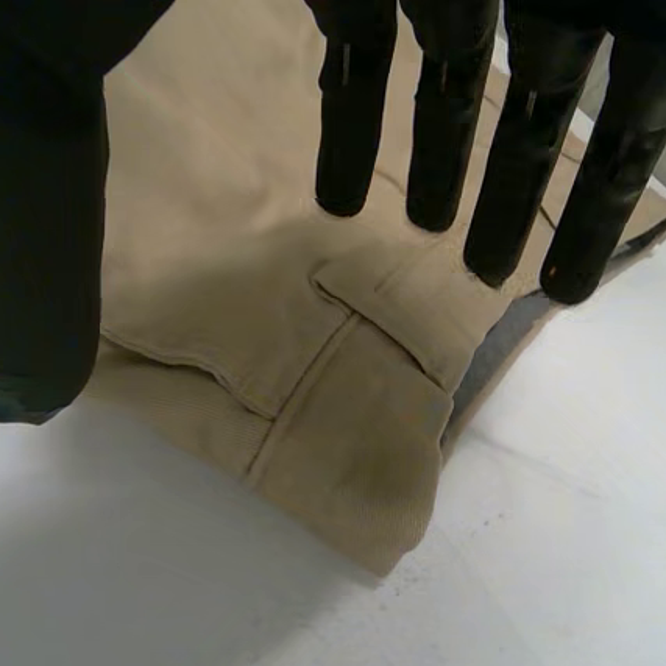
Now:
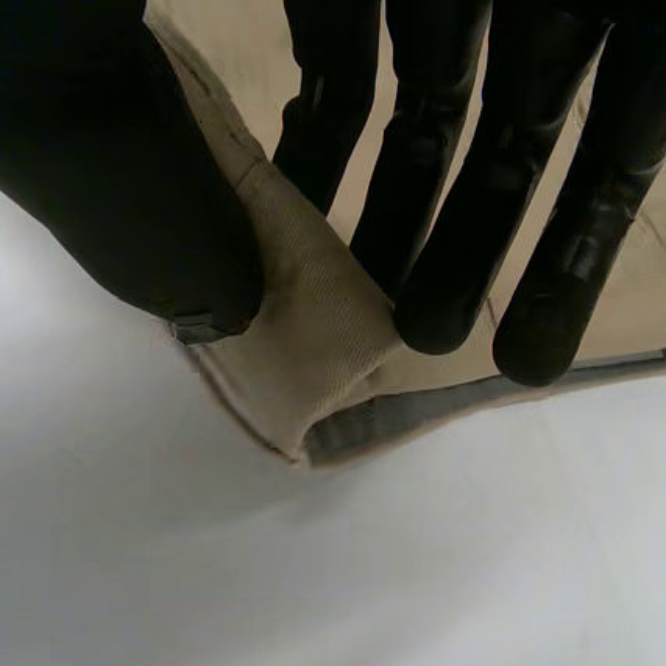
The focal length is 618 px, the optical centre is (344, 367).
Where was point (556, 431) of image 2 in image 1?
out of view
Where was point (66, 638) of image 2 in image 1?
out of view
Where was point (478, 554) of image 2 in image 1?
out of view
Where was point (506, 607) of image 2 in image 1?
out of view
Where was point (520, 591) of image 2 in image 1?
out of view
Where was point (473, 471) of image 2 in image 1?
out of view
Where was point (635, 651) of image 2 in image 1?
out of view
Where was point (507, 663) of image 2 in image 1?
out of view
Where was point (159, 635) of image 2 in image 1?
out of view
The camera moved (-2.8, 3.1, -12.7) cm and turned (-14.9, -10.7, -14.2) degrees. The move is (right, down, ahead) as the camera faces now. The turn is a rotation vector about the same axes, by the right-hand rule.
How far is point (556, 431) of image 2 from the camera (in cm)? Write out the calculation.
Same point in image 1: out of view, so can't triangulate
Estimated depth ≈ 28.9 cm
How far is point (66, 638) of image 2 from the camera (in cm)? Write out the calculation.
Same point in image 1: out of view, so can't triangulate
Estimated depth ≈ 17.8 cm
